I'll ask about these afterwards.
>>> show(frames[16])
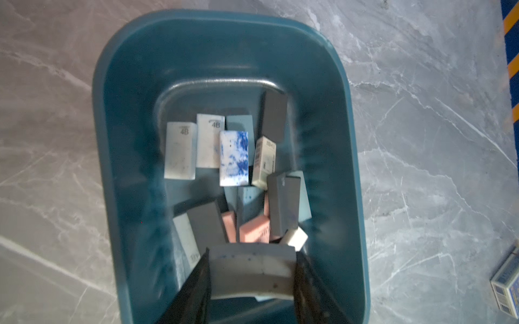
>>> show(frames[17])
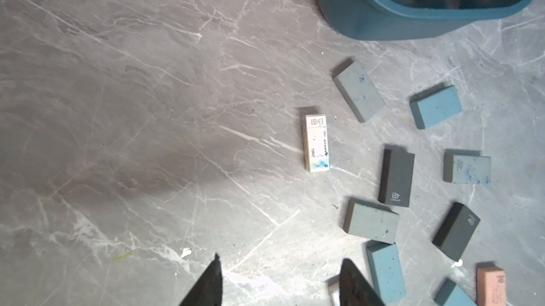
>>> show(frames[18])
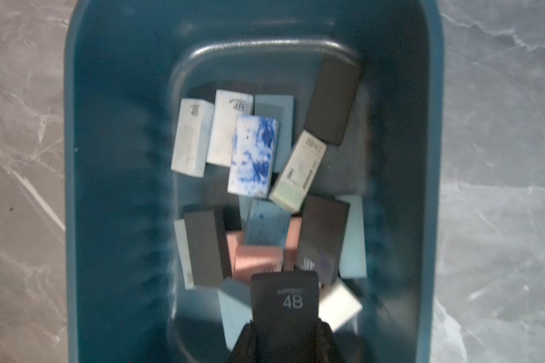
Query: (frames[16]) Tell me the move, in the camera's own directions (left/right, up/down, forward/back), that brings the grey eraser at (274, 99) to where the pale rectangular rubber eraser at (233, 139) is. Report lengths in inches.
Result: Left by 1.5 inches; down by 1.5 inches; back by 0.9 inches.
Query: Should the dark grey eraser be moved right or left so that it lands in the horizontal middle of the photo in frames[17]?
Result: Left.
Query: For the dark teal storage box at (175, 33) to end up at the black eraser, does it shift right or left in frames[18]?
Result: Right.
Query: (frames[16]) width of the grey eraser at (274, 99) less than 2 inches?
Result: Yes.
